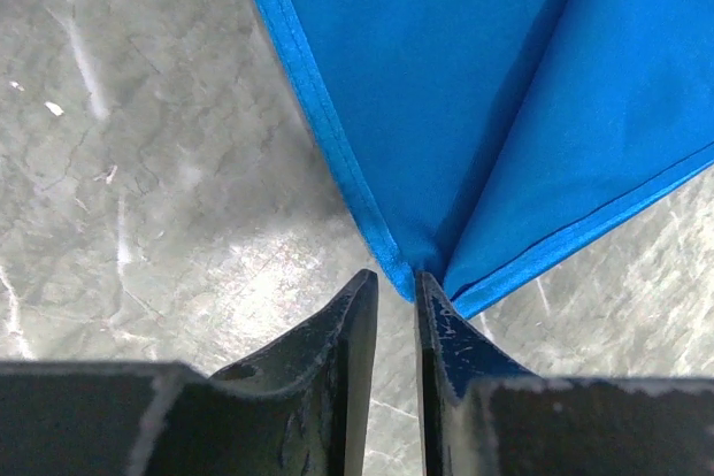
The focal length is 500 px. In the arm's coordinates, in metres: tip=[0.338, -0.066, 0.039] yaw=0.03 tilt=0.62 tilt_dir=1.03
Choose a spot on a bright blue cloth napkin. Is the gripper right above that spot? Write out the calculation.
Bright blue cloth napkin: pixel (529, 79)
Going straight down, the gripper lands at: (371, 247)
Gap right in the picture ≈ 0.060 m
Gap up in the picture ≈ 0.053 m
Picture right, in the arm's axes = (cos(yaw), sin(yaw)) = (cos(0.03), sin(0.03)) = (1.000, 0.030)
Picture up, in the arm's axes = (-sin(yaw), cos(yaw)) = (-0.030, 1.000)
Move = gap right × picture right + gap up × picture up = 0.060 × (1.000, 0.030) + 0.053 × (-0.030, 1.000) = (0.058, 0.055) m
Goal = tip + move = (0.338, -0.066) + (0.058, 0.055) = (0.396, -0.011) m
Distance to move = √(0.058² + 0.055²) = 0.080 m
Lined up (within 0.02 m)? 0.080 ≥ 0.02, so no
